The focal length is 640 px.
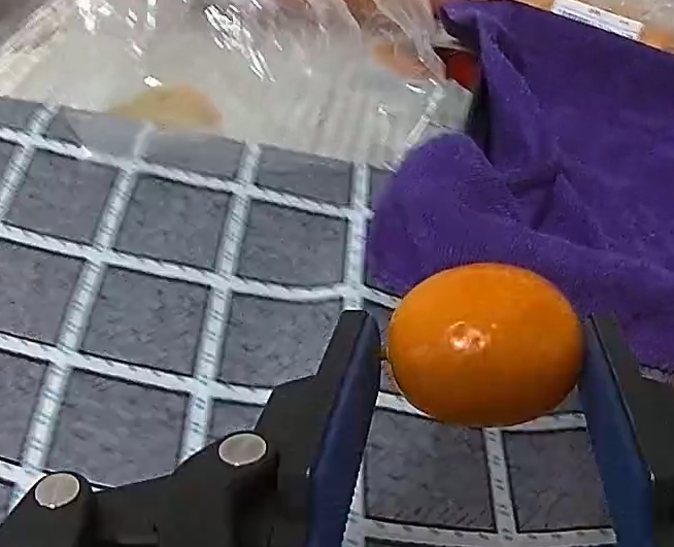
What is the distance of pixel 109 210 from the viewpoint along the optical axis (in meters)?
0.207

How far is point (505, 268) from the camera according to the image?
0.379 feet

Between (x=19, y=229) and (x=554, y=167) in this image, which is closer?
(x=19, y=229)

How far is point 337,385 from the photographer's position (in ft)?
0.319

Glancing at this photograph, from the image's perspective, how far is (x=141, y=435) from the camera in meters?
0.161

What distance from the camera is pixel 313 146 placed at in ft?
0.843

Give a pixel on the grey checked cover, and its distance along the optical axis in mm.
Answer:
(4, 308), 176 mm

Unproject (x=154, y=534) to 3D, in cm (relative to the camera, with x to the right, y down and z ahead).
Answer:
(-2.5, 3.4, 7.6)

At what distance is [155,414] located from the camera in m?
0.166

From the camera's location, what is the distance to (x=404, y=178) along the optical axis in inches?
7.84

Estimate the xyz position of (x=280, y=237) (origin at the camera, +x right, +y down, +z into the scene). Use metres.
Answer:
(-0.019, -0.012, 0.214)

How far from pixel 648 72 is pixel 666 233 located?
0.124m

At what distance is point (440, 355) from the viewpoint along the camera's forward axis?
0.349 feet

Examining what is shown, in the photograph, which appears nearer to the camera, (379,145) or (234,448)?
(234,448)

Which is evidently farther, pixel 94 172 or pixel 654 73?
pixel 654 73

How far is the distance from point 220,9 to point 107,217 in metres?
0.120

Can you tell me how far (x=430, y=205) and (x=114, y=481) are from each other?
0.121 m

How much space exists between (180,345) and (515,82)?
0.167m
